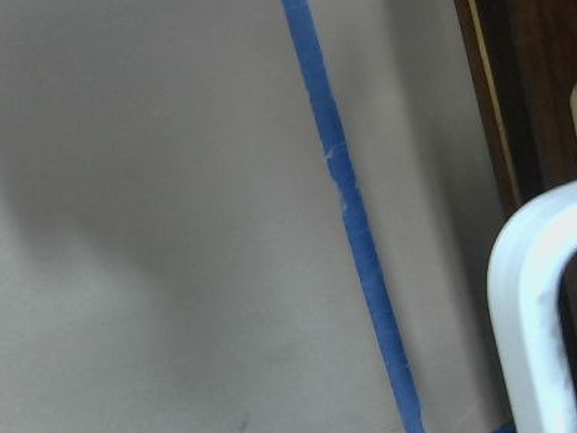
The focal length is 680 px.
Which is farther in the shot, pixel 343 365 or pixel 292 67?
pixel 343 365

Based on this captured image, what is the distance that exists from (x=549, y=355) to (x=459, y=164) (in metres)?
0.142

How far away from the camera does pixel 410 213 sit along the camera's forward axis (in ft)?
0.917

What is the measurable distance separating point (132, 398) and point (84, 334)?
0.031 metres

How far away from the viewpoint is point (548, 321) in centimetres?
15.1

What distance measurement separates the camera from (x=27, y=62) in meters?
0.239

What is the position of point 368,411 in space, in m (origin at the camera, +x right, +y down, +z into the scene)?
(0.033, 0.081, 0.286)

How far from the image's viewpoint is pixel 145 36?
247mm

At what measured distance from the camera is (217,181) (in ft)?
0.851

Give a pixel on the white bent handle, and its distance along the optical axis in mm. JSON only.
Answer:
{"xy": [545, 337], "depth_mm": 150}

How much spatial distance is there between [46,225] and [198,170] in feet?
0.187

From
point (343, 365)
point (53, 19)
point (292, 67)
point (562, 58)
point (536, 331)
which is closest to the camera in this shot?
point (536, 331)

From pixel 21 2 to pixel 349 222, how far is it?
0.143 metres

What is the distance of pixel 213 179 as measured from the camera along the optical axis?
0.849 feet

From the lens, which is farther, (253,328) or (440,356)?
(440,356)

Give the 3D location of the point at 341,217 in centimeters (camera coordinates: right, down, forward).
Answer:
(2.1, 0.1, 27.3)

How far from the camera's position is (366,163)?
27.2 centimetres

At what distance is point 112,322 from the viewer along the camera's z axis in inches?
10.13
